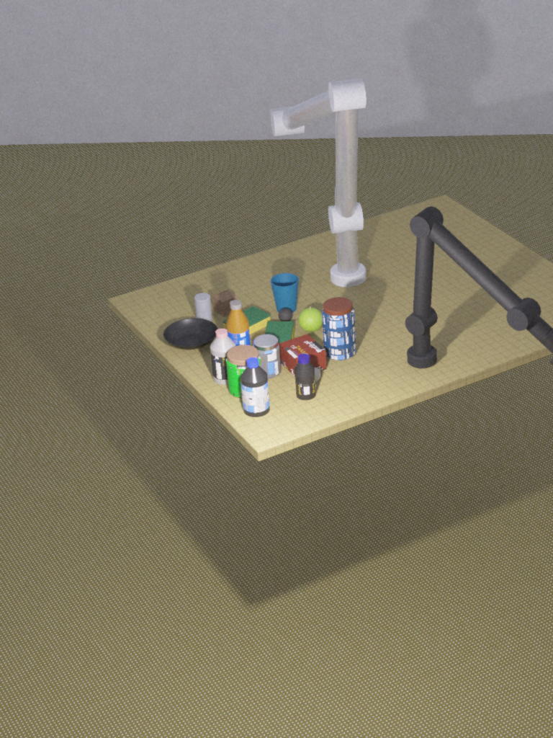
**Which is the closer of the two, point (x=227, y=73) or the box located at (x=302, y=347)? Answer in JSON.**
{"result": "box located at (x=302, y=347)"}

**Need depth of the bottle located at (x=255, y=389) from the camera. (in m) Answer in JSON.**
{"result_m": 4.02}

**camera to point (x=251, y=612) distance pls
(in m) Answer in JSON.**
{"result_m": 4.74}

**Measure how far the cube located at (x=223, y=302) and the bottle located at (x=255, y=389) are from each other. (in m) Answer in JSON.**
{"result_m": 0.53}

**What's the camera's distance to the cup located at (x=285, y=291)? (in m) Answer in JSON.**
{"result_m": 4.45}

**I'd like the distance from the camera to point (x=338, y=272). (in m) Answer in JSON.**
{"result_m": 4.62}

